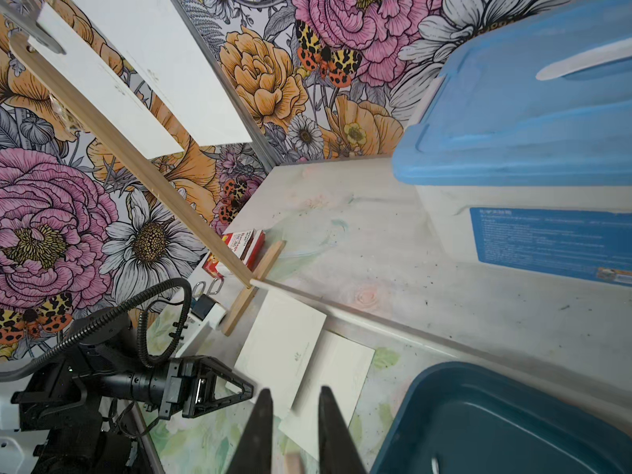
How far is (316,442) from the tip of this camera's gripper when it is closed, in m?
0.299

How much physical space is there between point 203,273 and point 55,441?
0.414 metres

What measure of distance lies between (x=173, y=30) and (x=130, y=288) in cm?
66.6

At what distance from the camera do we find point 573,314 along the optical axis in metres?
0.303

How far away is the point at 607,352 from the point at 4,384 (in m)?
0.635

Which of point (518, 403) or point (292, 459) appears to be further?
point (292, 459)

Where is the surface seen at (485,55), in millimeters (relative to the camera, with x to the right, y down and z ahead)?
(200, -202, 345)

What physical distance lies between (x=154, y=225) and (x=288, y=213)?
0.369m

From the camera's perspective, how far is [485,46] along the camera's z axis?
0.356m

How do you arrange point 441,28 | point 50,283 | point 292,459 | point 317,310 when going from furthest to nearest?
point 50,283
point 441,28
point 317,310
point 292,459

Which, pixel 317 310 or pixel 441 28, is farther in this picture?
pixel 441 28

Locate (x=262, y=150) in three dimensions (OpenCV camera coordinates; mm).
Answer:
(-183, -264, 876)

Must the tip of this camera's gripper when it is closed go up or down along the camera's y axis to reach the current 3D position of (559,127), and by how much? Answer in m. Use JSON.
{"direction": "up", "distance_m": 0.134}

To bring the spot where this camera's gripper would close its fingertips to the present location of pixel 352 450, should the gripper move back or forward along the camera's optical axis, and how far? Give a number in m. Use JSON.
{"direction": "back", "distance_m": 0.028}

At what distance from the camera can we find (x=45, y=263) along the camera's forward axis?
1.733 feet

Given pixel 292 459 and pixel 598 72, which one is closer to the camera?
pixel 598 72

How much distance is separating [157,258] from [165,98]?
0.577 m

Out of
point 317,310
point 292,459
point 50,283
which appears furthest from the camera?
point 50,283

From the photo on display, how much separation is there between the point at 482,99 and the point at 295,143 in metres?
0.595

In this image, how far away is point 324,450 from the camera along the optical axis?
69 millimetres

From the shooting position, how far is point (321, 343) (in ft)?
1.341

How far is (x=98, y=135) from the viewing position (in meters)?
0.314

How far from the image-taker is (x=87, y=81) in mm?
261

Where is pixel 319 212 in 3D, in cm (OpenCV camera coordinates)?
(0.5, -5.1, 62.0)

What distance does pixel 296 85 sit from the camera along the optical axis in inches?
26.24

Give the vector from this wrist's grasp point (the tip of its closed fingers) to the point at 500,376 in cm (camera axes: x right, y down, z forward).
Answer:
(16.5, 5.8, 14.6)

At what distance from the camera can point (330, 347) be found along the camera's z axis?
397 millimetres
